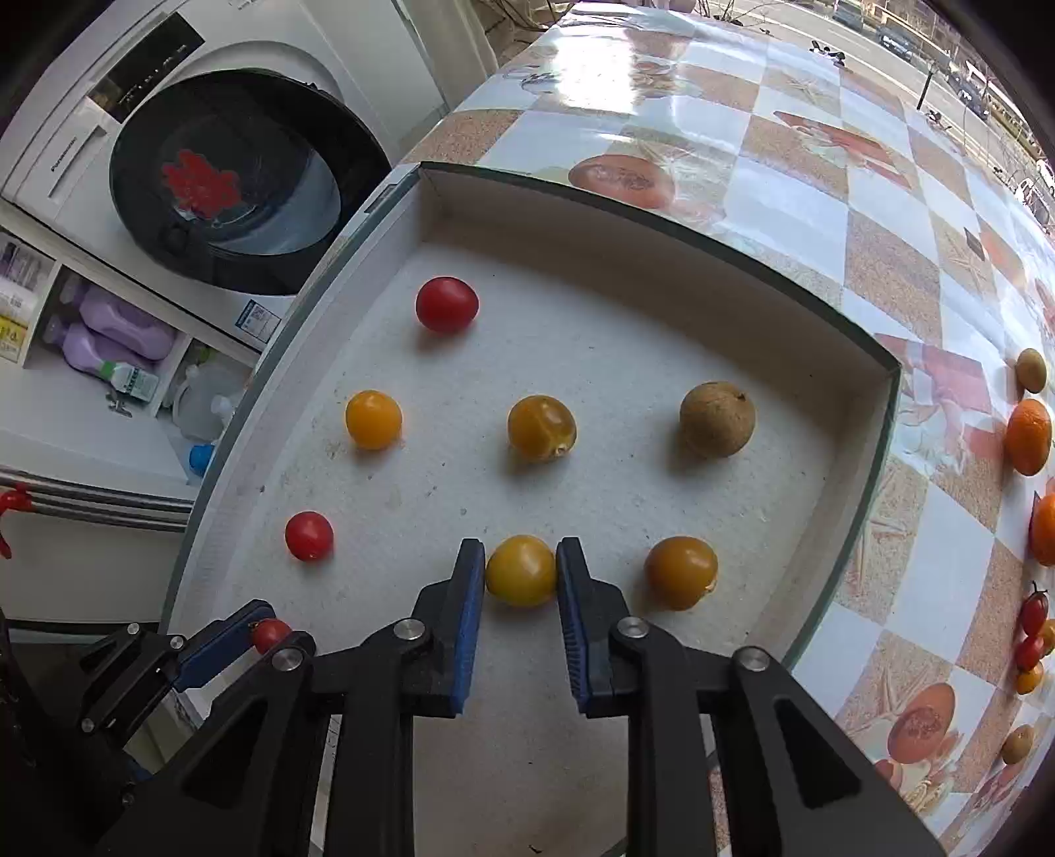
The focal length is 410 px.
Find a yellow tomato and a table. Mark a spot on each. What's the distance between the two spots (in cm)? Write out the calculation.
Yellow tomato: at (521, 571), depth ~ 10.9 cm
Table: at (792, 198), depth ~ 13.8 cm
Gap in the image plane ~ 21.0 cm
Depth gap = 13.8 - 10.9 = 2.9 cm
Straight-line distance = sqrt(gap in the image plane**2 + depth gap**2) = sqrt(21.0**2 + 2.9**2) = 21.2 cm
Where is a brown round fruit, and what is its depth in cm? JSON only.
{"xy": [717, 419], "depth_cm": 10.8}
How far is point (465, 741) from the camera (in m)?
0.122
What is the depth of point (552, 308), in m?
0.150
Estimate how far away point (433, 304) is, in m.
0.143
